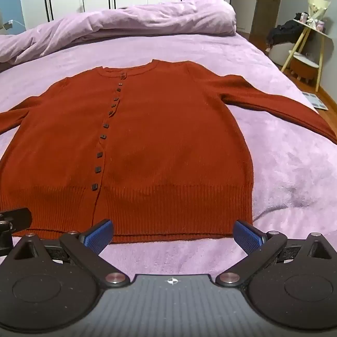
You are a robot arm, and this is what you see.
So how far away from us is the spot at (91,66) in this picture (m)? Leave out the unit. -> 0.557
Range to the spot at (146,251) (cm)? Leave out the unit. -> 22.0
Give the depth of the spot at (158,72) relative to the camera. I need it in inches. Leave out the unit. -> 19.0
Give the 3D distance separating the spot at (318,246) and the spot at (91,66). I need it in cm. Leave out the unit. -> 71.2
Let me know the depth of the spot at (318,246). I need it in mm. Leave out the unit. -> 67
